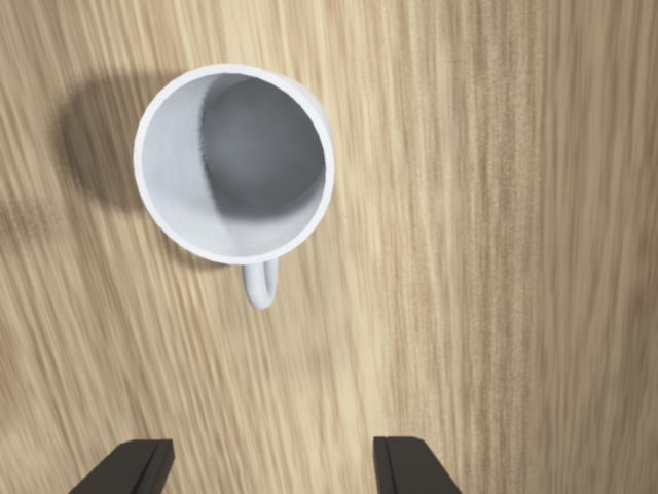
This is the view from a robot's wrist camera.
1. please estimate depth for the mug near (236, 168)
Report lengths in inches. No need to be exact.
about 11 inches
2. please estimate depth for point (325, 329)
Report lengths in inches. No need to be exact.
about 12 inches
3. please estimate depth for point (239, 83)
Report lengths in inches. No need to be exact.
about 10 inches
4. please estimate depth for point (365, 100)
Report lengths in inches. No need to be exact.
about 10 inches
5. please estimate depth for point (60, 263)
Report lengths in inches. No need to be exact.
about 12 inches
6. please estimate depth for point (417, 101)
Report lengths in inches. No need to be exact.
about 10 inches
